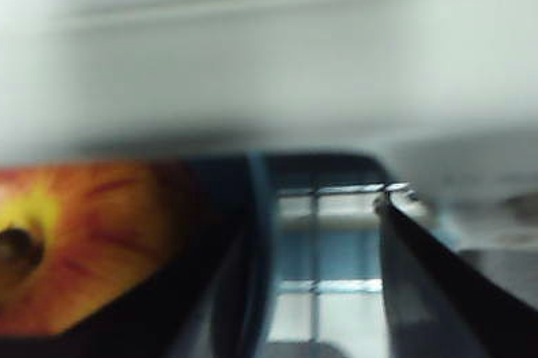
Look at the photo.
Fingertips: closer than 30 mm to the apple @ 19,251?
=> No.
